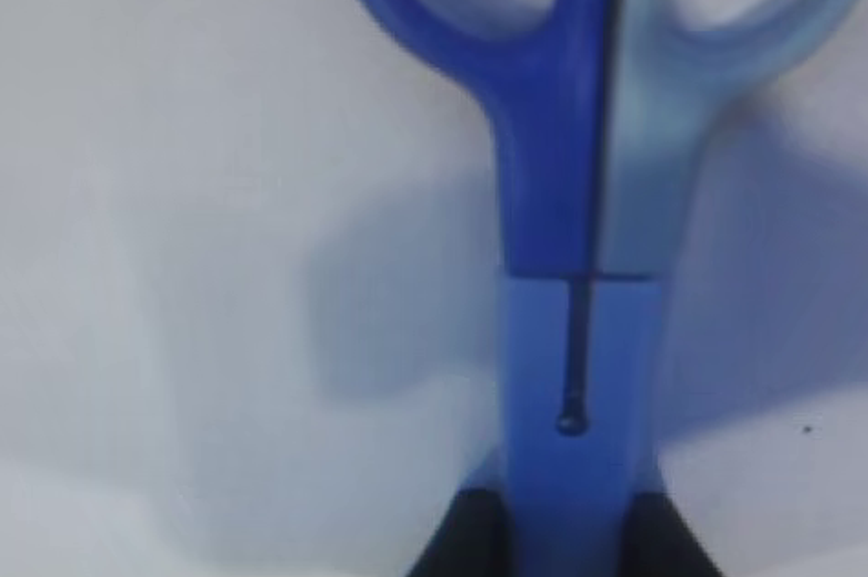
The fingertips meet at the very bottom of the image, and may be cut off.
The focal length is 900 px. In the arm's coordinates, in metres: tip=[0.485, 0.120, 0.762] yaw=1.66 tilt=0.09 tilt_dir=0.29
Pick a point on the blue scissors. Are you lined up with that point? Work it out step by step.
Blue scissors: at (580, 152)
Where the gripper would land: (563, 558)
Gap right in the image ≈ 0.001 m
Gap up in the image ≈ 0.057 m
Image right, in the arm's axes = (cos(yaw), sin(yaw)) = (cos(1.66), sin(1.66)) = (-0.089, 0.996)
Image up, in the arm's axes = (-sin(yaw), cos(yaw)) = (-0.996, -0.089)
Move = gap right * image right + gap up * image up = 0.001 * (-0.089, 0.996) + 0.057 * (-0.996, -0.089) = (-0.057, -0.004) m
Target = tip + move = (0.485, 0.120) + (-0.057, -0.004) = (0.428, 0.116) m
Distance to move = sqrt((-0.057)^2 + (-0.004)^2) = 0.057 m
Lined up (within 0.02 m)? 0.057 >= 0.02, so no
